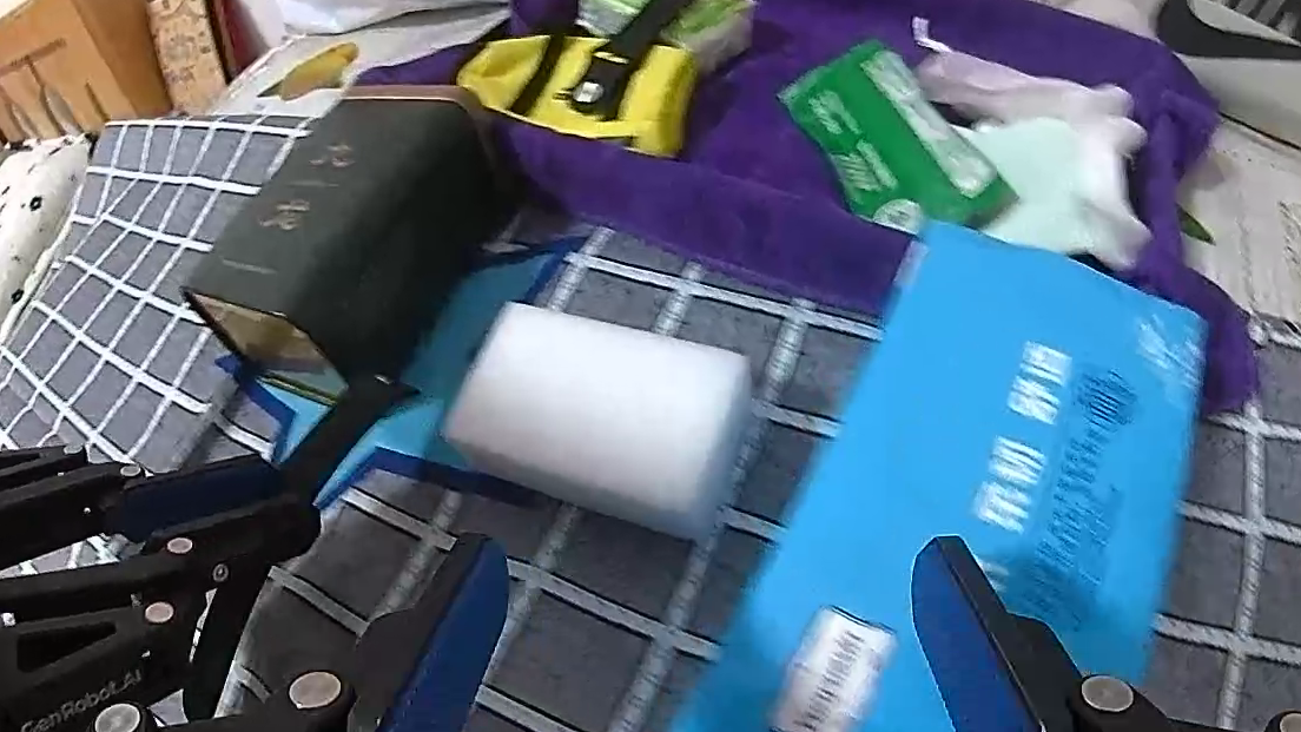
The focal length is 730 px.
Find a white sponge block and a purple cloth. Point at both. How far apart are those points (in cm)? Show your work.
White sponge block: pixel (600, 415), depth ≈ 20.1 cm
Purple cloth: pixel (751, 203), depth ≈ 23.7 cm
Offset in the image plane ≈ 8.1 cm
Depth offset = 23.7 − 20.1 = 3.6 cm
Total distance = √(offset in the image plane² + depth offset²) = √(8.1² + 3.6²) = 8.9 cm
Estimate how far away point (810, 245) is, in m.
0.237
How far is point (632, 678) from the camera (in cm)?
18.5
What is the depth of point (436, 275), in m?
0.262
